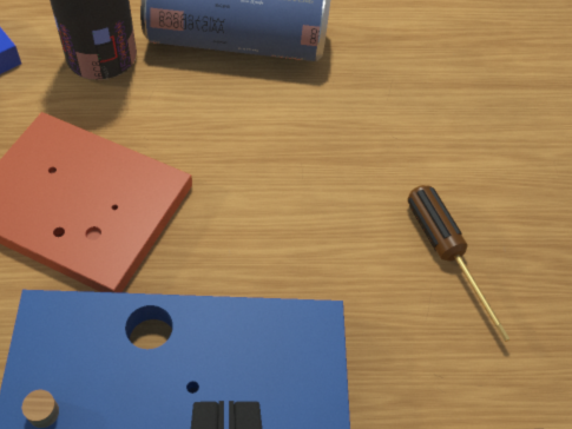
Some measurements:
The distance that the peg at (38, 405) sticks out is 1.2 centimetres.
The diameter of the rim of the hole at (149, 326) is 2.7 centimetres.
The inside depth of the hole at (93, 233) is 0.4 centimetres.
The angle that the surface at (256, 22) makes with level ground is 57 degrees.
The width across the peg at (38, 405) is 1.6 centimetres.
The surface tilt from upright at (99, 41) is 0 degrees.
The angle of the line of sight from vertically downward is 33 degrees.
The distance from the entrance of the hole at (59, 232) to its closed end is 0.8 centimetres.
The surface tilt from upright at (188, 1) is 53 degrees.
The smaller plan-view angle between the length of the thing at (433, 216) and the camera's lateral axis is 68 degrees.
